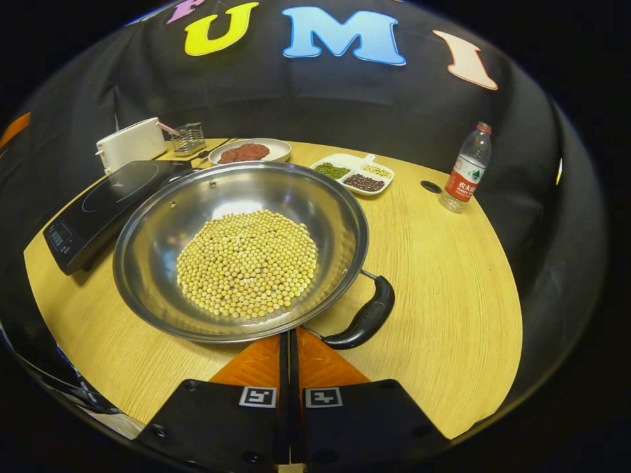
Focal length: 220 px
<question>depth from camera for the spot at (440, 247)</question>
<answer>Roughly 29.1 centimetres.</answer>
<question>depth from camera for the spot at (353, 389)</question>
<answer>Roughly 6.5 centimetres.</answer>
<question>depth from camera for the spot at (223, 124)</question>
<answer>Roughly 61.1 centimetres.</answer>
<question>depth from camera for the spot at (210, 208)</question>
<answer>Roughly 26.4 centimetres.</answer>
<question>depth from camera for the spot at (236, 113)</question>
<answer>Roughly 57.5 centimetres.</answer>
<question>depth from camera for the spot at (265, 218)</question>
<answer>Roughly 27.1 centimetres.</answer>
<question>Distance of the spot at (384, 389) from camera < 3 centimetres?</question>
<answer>No.</answer>
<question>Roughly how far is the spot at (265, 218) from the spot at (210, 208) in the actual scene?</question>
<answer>Roughly 8.1 centimetres.</answer>
